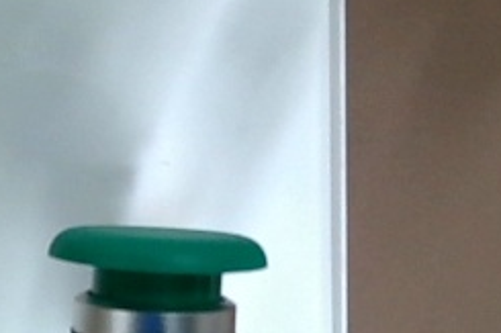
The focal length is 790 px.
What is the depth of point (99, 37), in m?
0.243
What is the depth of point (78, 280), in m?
0.244
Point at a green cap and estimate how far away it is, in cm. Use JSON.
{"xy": [150, 268], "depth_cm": 13.0}
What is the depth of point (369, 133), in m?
0.323
